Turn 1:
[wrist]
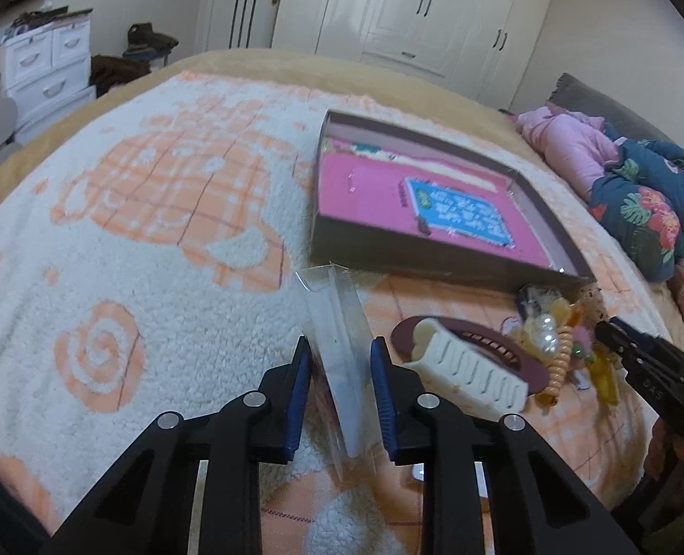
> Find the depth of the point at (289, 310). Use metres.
0.160 m
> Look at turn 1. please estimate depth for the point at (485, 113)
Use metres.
1.142 m
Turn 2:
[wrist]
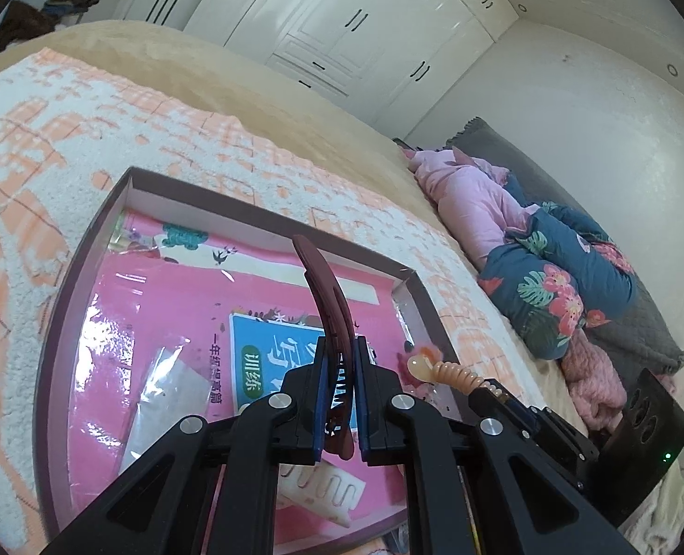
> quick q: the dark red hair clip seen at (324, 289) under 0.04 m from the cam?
no
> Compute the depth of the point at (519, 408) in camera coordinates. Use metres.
0.156 m
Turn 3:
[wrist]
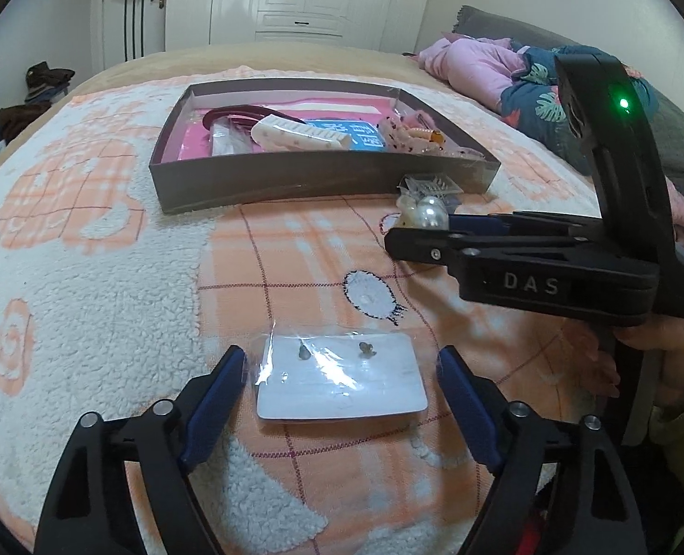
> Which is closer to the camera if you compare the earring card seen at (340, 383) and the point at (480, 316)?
the earring card seen at (340, 383)
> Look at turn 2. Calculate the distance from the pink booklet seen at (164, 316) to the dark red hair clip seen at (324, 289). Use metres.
0.110 m
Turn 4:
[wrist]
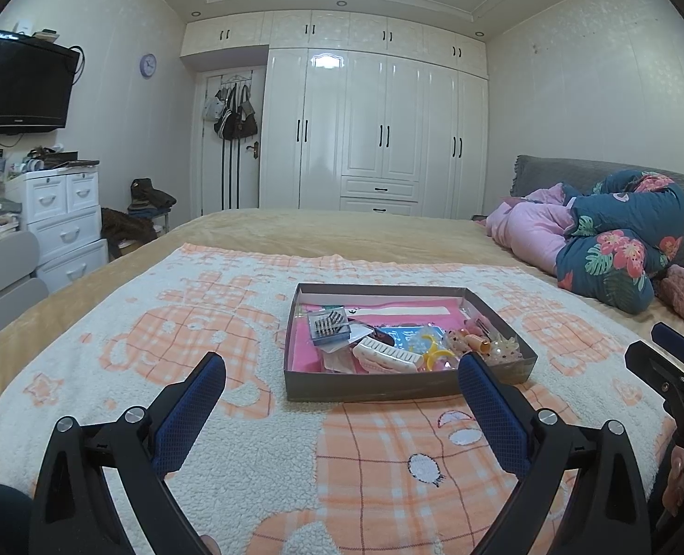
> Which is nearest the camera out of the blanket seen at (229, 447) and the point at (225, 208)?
the blanket seen at (229, 447)
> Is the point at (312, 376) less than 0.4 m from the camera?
yes
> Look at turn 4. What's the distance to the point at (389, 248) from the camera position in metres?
0.915 m
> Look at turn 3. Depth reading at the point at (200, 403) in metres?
0.074 m
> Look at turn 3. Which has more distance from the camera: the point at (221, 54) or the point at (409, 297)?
the point at (221, 54)
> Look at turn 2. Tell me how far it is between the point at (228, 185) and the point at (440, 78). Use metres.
2.912 m
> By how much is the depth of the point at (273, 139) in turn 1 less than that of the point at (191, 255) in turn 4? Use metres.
0.377 m
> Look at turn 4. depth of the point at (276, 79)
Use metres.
2.268 m
